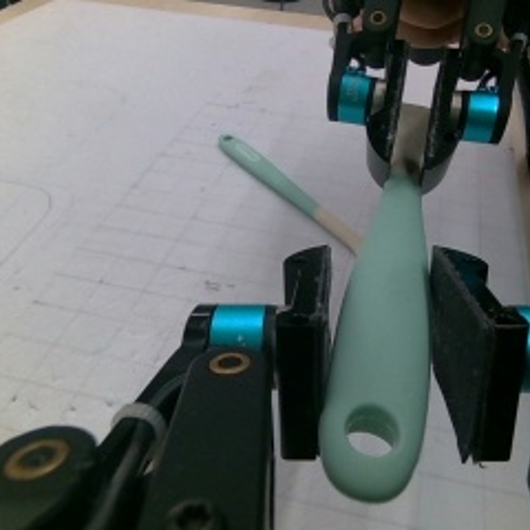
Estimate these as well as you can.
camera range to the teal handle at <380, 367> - 7.4 cm
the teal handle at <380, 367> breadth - 1.6 cm
